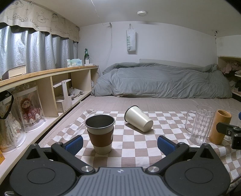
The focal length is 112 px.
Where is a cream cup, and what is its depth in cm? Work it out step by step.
Position in the image: (138, 118)
Edges: (127, 109), (149, 130)
Size in the image = √((149 − 127)² + (130 − 109)²) = 30 px
Physical size ≈ 12.4 cm
Depth = focal length × physical size ÷ size in the image = 112 × 12.4 ÷ 30 = 46.3 cm
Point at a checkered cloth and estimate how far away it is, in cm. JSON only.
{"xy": [135, 144], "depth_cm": 36.3}
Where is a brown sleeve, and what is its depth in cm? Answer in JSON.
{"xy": [100, 140], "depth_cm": 29.1}
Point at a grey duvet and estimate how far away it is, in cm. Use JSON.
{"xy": [163, 81], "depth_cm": 113.1}
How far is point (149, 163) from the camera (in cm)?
28.3
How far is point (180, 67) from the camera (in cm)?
129.9
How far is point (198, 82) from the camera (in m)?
1.115
